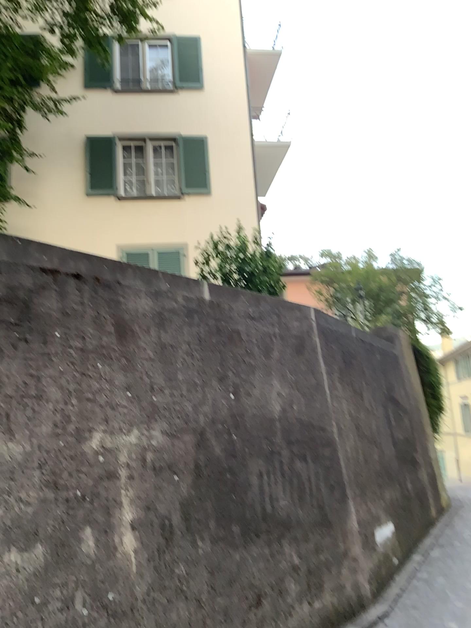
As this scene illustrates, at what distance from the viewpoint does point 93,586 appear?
2539mm

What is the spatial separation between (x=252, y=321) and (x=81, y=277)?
5.66ft

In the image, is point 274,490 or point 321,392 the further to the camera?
point 321,392

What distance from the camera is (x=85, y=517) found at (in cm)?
263

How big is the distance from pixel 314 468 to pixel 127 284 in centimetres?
236

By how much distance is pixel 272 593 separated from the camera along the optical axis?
3580mm

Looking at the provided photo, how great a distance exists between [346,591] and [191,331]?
2.60 meters

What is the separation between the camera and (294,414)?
447 centimetres

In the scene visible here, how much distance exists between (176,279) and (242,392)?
1.00m

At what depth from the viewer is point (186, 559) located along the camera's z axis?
3.08 m

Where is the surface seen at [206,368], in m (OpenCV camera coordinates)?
(-0.22, 0.39, 3.73)

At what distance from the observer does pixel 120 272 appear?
129 inches

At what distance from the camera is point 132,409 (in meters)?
3.07

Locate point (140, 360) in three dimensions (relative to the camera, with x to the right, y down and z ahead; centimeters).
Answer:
(-59, 30, 323)

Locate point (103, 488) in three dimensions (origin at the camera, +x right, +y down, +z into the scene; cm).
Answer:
(-70, 92, 275)

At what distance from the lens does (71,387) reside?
109 inches

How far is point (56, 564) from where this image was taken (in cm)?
243

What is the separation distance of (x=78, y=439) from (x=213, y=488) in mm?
1105

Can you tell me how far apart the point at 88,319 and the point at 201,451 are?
1.15m
